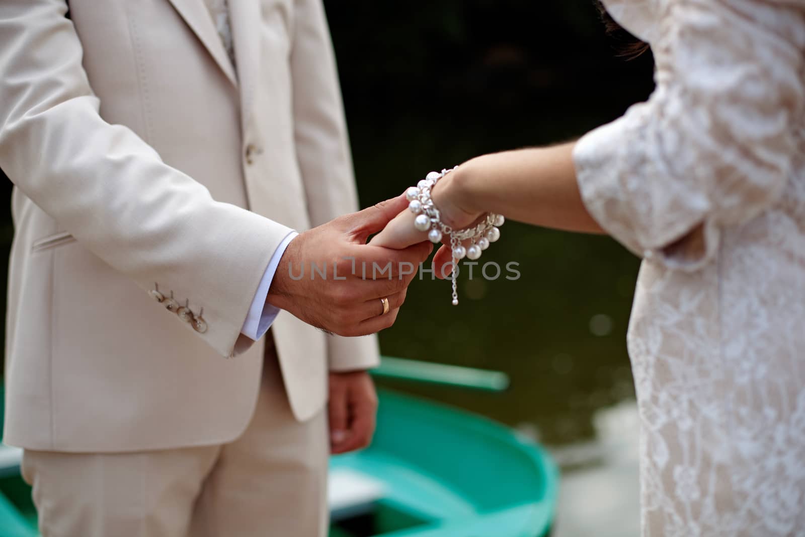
Query: distance camera the white shirt cuff
In cm, please. A rough figure will do. Digits only.
Result: 109
Query: Give me the range from the camera to the pearl bracelet. In cm, please. A rough figure will do. Digits only.
Result: 104
Query: Quick one: depth of point (335, 266) (cm)? A rough figure will do. Digits only.
Result: 106
Query: Where along the depth axis is point (99, 48), counting from the camera (cm)? A rough figure will do. Digits only.
Result: 113
Query: Figure out whether point (273, 20) or point (769, 218) is nearer the camera.
Result: point (769, 218)
Query: What's the spatial distance between the white shirt cuff at (259, 303) and the pearl bracelet at (442, 229) (cm)? A rough figure will do. Digits only.
Result: 18
